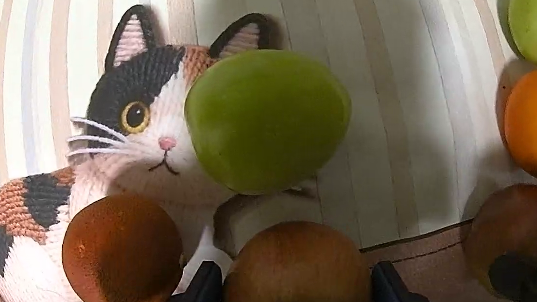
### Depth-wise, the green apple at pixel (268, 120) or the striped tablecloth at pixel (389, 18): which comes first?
That's the green apple.

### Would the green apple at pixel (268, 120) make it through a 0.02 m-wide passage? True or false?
False

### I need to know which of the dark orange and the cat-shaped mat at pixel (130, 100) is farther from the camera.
It would be the cat-shaped mat.

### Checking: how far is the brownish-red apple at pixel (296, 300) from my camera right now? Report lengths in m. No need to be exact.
Estimated at 0.09 m.

